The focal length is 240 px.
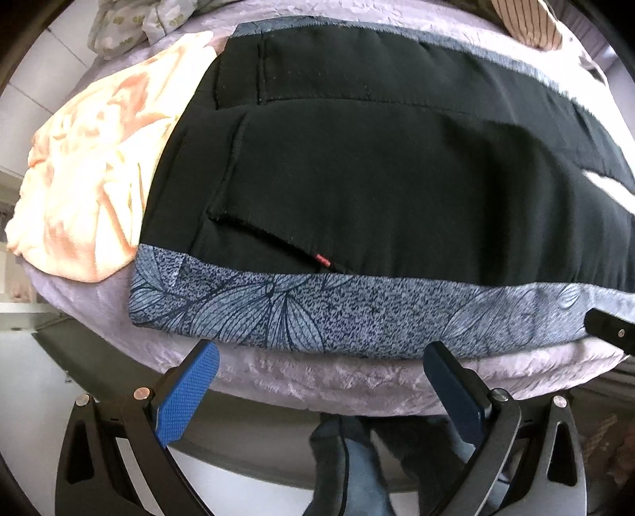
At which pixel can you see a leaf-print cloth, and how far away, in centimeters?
(318, 314), 14.6 centimeters

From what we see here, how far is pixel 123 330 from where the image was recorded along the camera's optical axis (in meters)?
0.179

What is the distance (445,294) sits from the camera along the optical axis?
0.501ft

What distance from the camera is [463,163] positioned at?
0.143 metres

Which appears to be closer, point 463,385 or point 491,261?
point 463,385

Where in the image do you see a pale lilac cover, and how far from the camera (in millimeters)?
(338, 385), 167 millimeters

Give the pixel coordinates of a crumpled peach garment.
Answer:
(91,190)

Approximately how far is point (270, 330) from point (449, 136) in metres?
0.185

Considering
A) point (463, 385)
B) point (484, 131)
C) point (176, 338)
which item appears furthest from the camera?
point (176, 338)

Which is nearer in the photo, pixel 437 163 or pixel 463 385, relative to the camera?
pixel 463 385

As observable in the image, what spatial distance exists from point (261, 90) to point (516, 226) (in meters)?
0.236

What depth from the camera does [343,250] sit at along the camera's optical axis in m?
0.149

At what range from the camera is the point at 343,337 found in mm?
147

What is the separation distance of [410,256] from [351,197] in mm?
53

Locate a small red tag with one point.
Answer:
(322,261)

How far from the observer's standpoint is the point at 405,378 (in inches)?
6.17

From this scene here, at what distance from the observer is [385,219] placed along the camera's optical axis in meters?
0.147

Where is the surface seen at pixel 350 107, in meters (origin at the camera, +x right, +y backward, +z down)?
(0.024, -0.156, -0.124)

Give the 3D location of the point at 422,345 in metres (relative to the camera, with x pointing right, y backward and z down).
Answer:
(0.069, -0.148, 0.050)

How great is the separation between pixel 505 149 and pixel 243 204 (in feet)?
0.650

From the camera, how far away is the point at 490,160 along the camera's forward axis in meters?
0.133

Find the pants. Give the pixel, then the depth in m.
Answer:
[380, 178], 0.148 m
